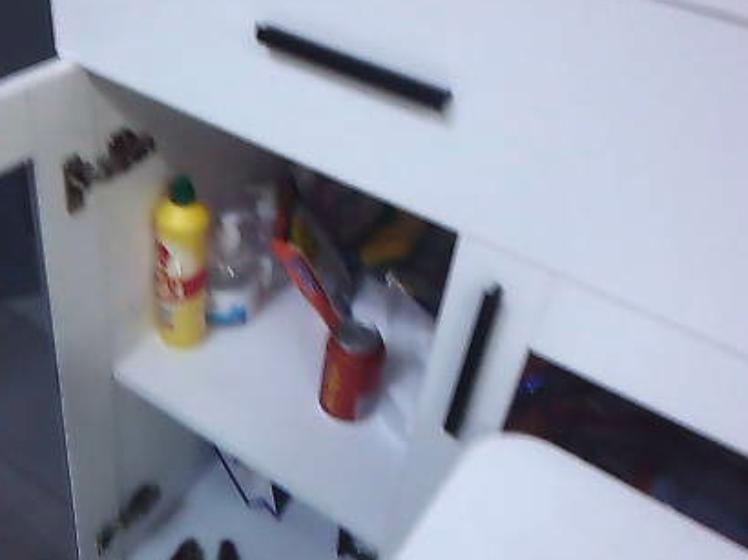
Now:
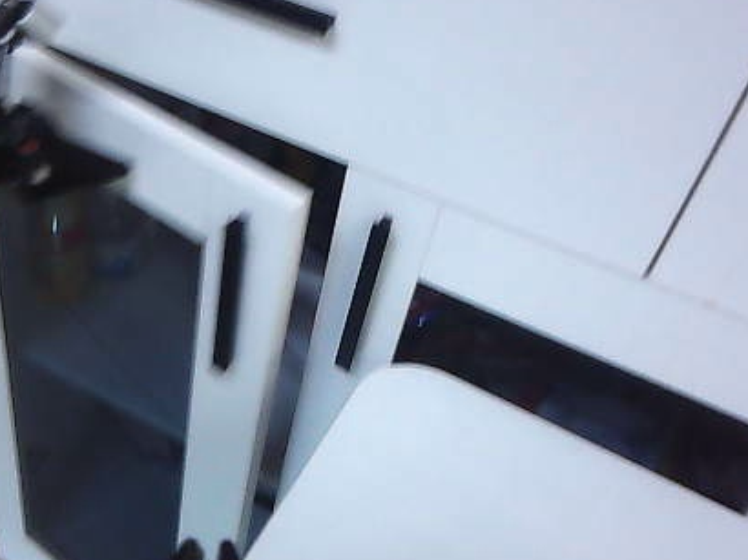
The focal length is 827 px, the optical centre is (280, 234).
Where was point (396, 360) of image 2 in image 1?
[506, 428]
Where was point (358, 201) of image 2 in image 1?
[469, 269]
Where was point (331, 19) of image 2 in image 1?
[446, 95]
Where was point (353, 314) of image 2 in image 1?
[462, 379]
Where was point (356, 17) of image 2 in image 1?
[472, 94]
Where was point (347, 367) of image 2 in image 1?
[454, 432]
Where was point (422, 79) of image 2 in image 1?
[536, 154]
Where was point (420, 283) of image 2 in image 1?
[531, 353]
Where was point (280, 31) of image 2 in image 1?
[397, 106]
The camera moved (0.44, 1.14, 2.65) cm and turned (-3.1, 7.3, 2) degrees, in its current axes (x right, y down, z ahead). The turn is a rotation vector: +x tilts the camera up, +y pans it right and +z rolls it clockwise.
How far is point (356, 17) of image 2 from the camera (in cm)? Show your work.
In image 1: (472, 94)
Lens distortion: small
Without the rotation = (472, 94) rotated by (3.1, -7.3, -2) degrees = (359, 46)
Shift in y = 46 - 17 = 29 px
Pixels from centre = 46 - 234 = -188 px
Depth = (focal length * move down - pixels from centre * move ahead) / shift = (827 * 1.14 - (-188) * 2.65) / 29 = (942.78 - (-498.2)) / 29 = 1440.98 / 29 = 49.7 cm
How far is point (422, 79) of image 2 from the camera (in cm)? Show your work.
In image 1: (536, 154)
Lens distortion: small
Without the rotation = (536, 154) rotated by (3.1, -7.3, -2) degrees = (422, 105)
Shift in y = 105 - 79 = 26 px
Pixels from centre = 105 - 234 = -129 px
Depth = (focal length * move down - pixels from centre * move ahead) / shift = (827 * 1.14 - (-129) * 2.65) / 26 = (942.78 - (-341.85)) / 26 = 1284.63 / 26 = 49.4 cm
